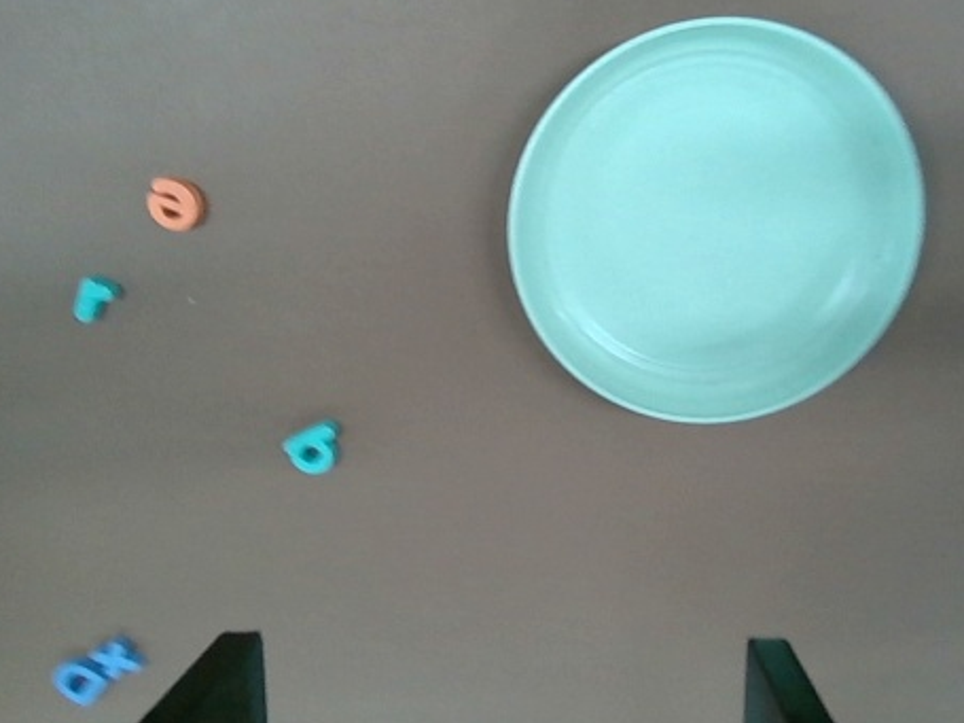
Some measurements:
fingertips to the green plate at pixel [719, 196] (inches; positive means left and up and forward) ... -3.5, 4.4, 10.2
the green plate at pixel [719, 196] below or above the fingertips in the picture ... above
